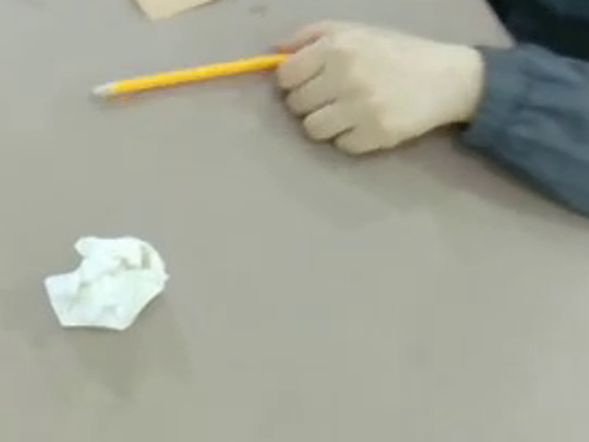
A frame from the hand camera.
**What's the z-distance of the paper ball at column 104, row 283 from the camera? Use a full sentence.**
The paper ball at column 104, row 283 is at a depth of 41.5 centimetres.

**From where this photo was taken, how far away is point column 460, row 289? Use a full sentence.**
The camera depth at point column 460, row 289 is 50.0 centimetres.

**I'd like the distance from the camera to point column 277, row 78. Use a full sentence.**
The photo places point column 277, row 78 at a depth of 53.5 centimetres.

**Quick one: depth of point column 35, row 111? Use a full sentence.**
By my estimate, point column 35, row 111 is 48.8 centimetres from the camera.

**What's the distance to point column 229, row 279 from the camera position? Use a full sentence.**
In camera coordinates, point column 229, row 279 has a depth of 46.7 centimetres.

